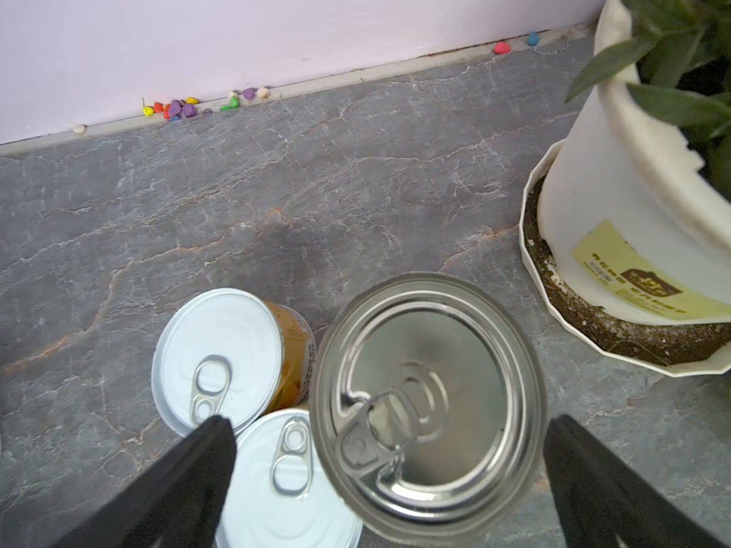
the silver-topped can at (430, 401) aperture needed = 8.6 centimeters
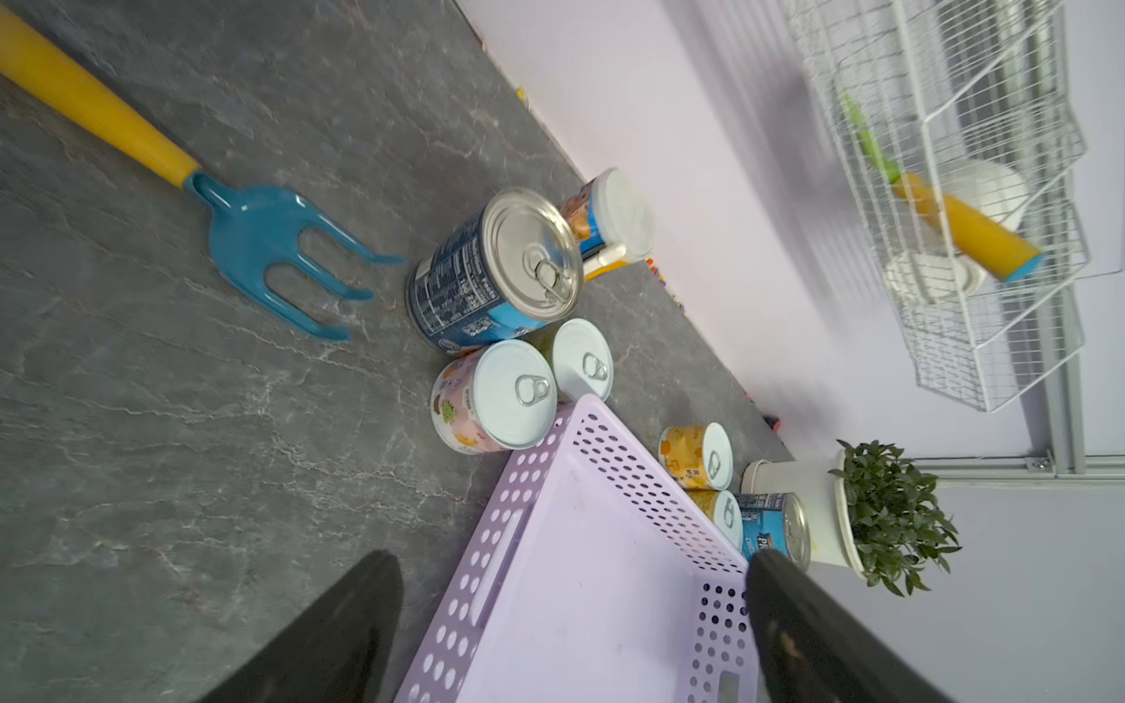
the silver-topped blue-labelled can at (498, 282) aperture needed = 7.7 centimeters
